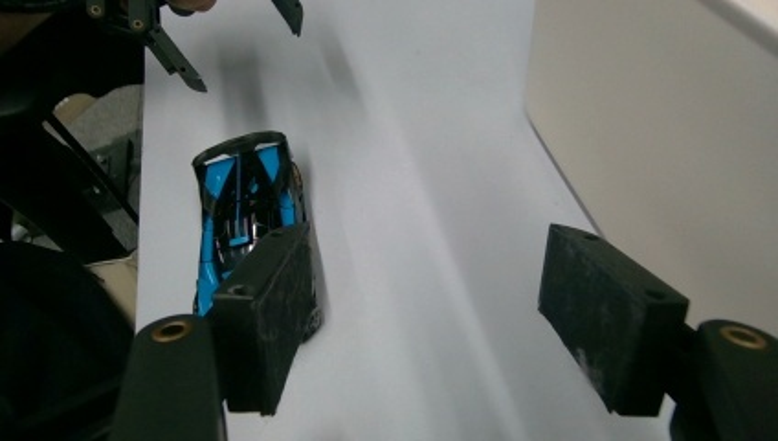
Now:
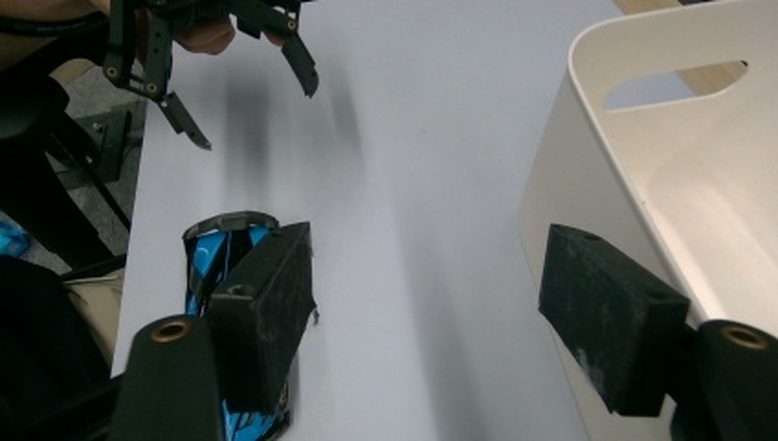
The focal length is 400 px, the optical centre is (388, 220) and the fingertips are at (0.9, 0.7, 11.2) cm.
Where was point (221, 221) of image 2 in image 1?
[228, 146]
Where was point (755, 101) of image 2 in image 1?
out of view
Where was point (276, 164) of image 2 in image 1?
[274, 117]
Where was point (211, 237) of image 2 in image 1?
[221, 163]
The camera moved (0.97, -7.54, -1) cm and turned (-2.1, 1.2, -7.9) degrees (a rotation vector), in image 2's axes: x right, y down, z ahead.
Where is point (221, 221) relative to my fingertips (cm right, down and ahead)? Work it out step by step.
In image 1: (228, 146)
Lens distortion: small
Without the rotation = (228, 146) rotated by (2.1, -1.2, 7.9) degrees = (230, 108)
Shift in y = 108 - 221 = -113 px
Pixels from centre = 108 - 220 = -112 px
Depth = (focal length · move down - pixels from centre · move ahead) / shift = (400 · (-7.54) - (-112) · (-1)) / (-113) = (-3016 - 112) / (-113) = -3128 / (-113) = 27.7 cm
Right of the camera = (x - centre x) · depth / focal length = (221 - 388) · 27.7 / 400 = -11.6 cm
Down from the camera = (y - centre y) · depth / focal length = (221 - 220) · 27.7 / 400 = 0.1 cm
From the fingertips = (right, down, depth) - fingertips = (-11.6, 0.1, 27.7) - (0.9, 0.7, 11.2) = (-12.5, -0.6, 16.5) cm
Between the fingers? no
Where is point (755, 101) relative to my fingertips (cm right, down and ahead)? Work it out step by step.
In image 1: out of view, so can't triangulate
Depth by eye ≈ 24.5 cm
Right of the camera = (x - centre x) · depth / focal length = (755 - 388) · 24.5 / 400 = 22.5 cm
Down from the camera = (y - centre y) · depth / focal length = (101 - 220) · 24.5 / 400 = -7.3 cm
From the fingertips = (right, down, depth) - fingertips = (22.5, -7.3, 24.5) - (0.9, 0.7, 11.2) = (21.6, -8.0, 13.3) cm
Between the fingers? no
